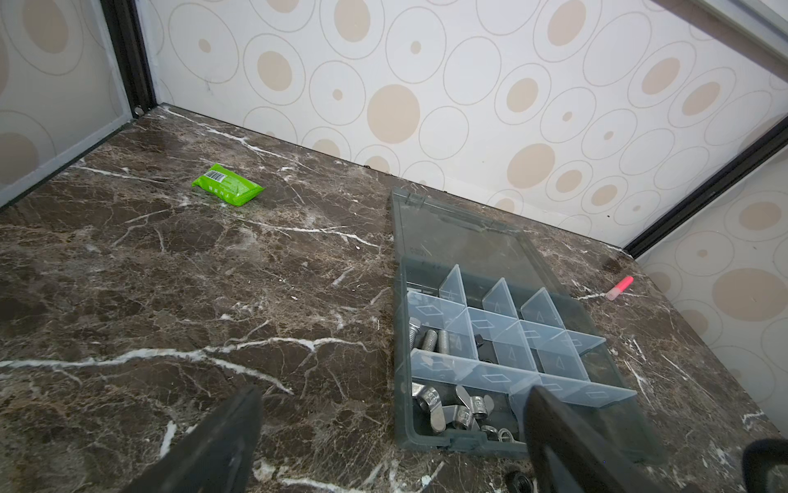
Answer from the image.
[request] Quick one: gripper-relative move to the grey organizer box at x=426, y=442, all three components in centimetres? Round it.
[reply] right by 3; down by 15; forward by 7
